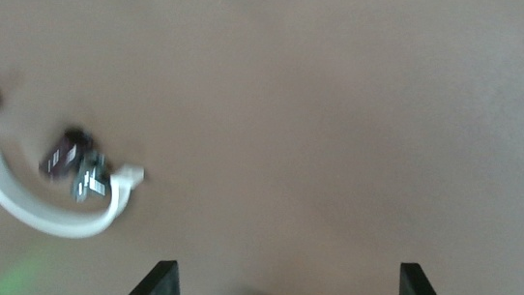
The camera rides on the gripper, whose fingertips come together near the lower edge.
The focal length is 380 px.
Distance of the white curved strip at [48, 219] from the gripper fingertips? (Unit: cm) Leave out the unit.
41.5

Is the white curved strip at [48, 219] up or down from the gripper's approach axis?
down

